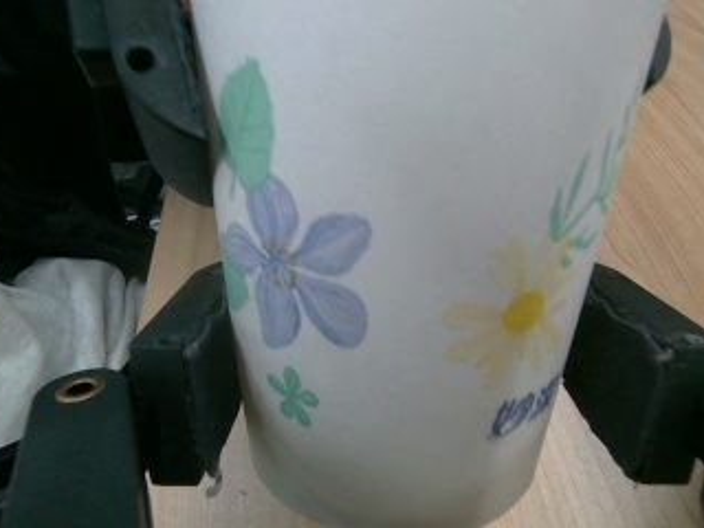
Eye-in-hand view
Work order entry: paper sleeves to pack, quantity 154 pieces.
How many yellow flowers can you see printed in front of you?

Just one.

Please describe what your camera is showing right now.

A white cup decorated with flowers and leaves stands between dark gripper fingers. Behind and beneath it is a light wood-grain surface. On the left there is a dark area with some pale, crumpled material below it.

At what distance from the camera does the point at x=685, y=377 appear, in cm? No need to be exact. Say it as you would aloud.

Six centimetres

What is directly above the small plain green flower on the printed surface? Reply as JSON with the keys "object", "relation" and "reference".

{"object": "purple flower", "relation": "above", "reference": "small green flower"}

Find the depth of the point at x=665, y=502. In cm, please. No need to be exact. Say it as you would aloud.

Sixteen centimetres

How far does the flowered cup located at x=414, y=221 lie from the point of view of this shot, in cm? No need to be exact. Say it as you would aloud.

Five centimetres

ok so the point at x=694, y=357 and the point at x=163, y=216, which one is further away from the camera in this shot

The point at x=163, y=216

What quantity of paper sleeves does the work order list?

The work order lists 154 pieces.

